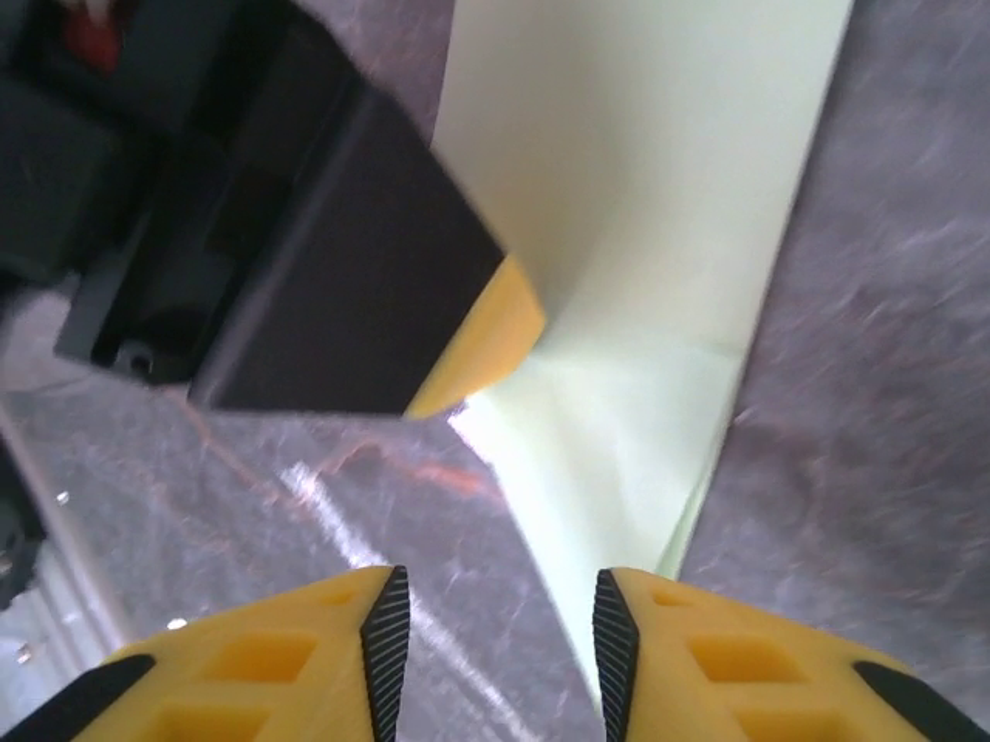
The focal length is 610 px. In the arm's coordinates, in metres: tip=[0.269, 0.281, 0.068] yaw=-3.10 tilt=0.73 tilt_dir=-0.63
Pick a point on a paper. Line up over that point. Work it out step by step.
Paper: pixel (627, 138)
Going straight down, the gripper lands at: (634, 517)
Offset right in the picture ~ -0.001 m
Offset up in the picture ~ 0.085 m
Picture right, in the arm's axes = (cos(yaw), sin(yaw)) = (cos(-3.10), sin(-3.10)) = (-0.999, -0.042)
Picture up, in the arm's axes = (-sin(yaw), cos(yaw)) = (0.042, -0.999)
Move = offset right * picture right + offset up * picture up = -0.001 * (-0.999, -0.042) + 0.085 * (0.042, -0.999) = (0.005, -0.085) m
Target = tip + move = (0.269, 0.281) + (0.005, -0.085) = (0.274, 0.196) m
Distance to move = sqrt(0.005**2 + (-0.085)**2) = 0.085 m
Already lined up (within 0.02 m)? 0.085 >= 0.02, so no
